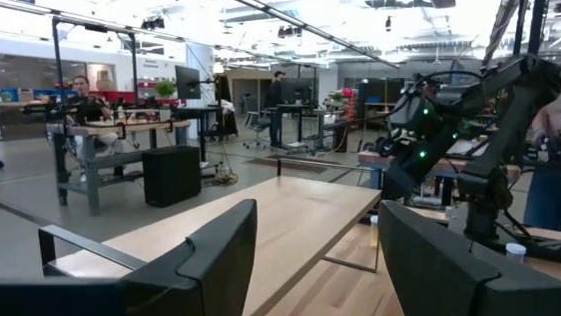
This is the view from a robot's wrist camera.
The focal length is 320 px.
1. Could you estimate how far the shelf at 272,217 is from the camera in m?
0.40 meters
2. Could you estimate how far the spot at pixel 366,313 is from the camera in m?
0.44 meters
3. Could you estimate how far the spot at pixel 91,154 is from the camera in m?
3.00 meters
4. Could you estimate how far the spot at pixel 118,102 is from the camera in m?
3.67 meters
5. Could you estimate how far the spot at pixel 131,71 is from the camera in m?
4.54 meters
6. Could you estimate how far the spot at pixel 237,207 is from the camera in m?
0.10 meters
